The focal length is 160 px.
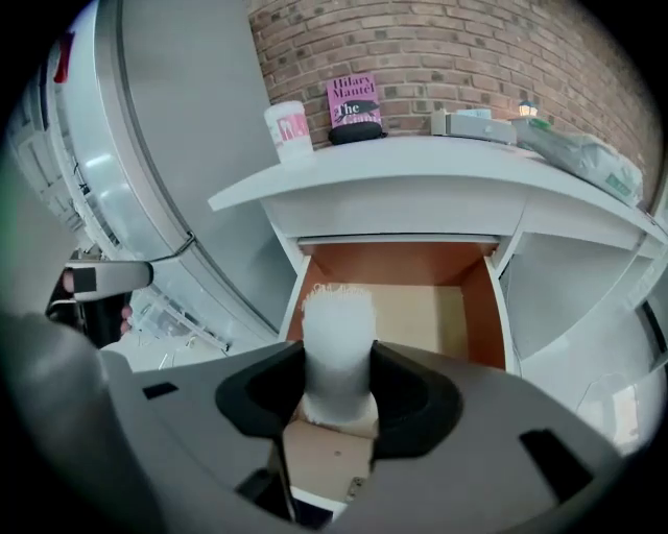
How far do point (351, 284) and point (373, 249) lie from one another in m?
0.124

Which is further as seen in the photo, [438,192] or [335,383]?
[438,192]

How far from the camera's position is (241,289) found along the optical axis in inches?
14.56

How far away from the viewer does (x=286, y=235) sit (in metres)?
0.213

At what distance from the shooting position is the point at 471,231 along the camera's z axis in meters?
0.142

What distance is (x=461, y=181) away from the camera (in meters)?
0.109

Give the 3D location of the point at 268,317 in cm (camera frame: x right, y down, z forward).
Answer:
(-21.9, 16.4, 46.9)

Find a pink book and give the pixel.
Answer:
(354, 101)

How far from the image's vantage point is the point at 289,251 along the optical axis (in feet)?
0.775

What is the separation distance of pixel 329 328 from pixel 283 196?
0.492 feet

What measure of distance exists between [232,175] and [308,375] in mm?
448

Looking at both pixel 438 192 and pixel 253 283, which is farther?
pixel 253 283

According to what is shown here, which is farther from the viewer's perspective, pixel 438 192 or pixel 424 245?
pixel 424 245

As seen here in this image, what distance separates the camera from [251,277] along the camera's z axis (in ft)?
1.322

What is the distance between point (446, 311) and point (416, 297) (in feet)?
0.193

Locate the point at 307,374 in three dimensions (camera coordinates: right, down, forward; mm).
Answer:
(-19, 69, 88)

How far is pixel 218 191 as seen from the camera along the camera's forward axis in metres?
0.290

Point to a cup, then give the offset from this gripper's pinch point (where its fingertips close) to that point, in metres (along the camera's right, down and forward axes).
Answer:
(290,131), offset (-0.053, -0.226, 0.056)

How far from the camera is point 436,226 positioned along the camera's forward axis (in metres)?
0.151
